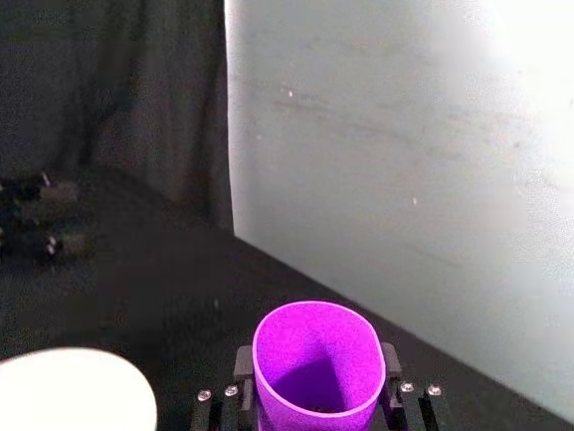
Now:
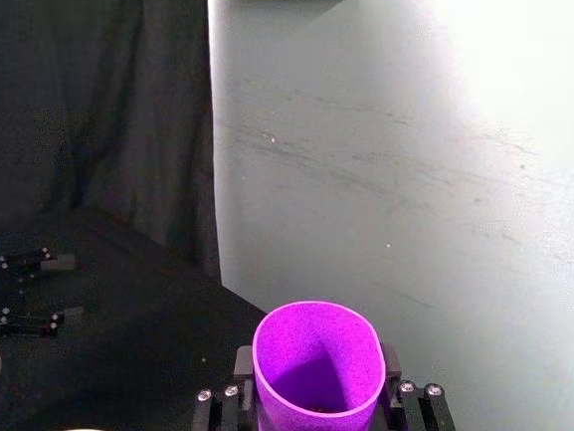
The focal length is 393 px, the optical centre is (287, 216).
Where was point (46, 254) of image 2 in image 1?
[46, 181]
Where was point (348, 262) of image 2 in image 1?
[370, 221]
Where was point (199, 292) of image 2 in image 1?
[212, 241]
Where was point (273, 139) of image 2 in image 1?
[290, 93]
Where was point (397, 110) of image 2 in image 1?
[427, 50]
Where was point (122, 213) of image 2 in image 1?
[134, 173]
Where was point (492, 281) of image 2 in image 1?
[531, 234]
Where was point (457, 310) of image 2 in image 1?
[489, 268]
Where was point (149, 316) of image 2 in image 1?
[158, 261]
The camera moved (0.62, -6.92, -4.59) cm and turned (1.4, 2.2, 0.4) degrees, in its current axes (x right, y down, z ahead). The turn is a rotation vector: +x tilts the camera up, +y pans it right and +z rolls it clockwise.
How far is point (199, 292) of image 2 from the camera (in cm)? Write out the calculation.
Same point in image 1: (212, 241)
Lens distortion: small
With the camera's turn undone = (212, 241) rotated by (-1.4, -2.2, -0.4) degrees = (196, 251)
Parallax in y = 251 - 292 = -41 px
Pixels from centre = 251 - 216 = 35 px
Depth = (focal length * move down - pixels from centre * move ahead) / parallax = (393 * (-6.92) - 35 * (-4.59)) / (-41) = (-2719.56 - (-160.65)) / (-41) = -2558.91 / (-41) = 62.4 cm
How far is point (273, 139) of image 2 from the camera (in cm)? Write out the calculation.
Same point in image 1: (290, 93)
Lens distortion: small
With the camera's turn undone = (290, 93) rotated by (-1.4, -2.2, -0.4) degrees = (274, 103)
Parallax in y = 103 - 139 = -36 px
Pixels from centre = 103 - 216 = -113 px
Depth = (focal length * move down - pixels from centre * move ahead) / parallax = (393 * (-6.92) - (-113) * (-4.59)) / (-36) = (-2719.56 - 518.67) / (-36) = -3238.23 / (-36) = 90.0 cm
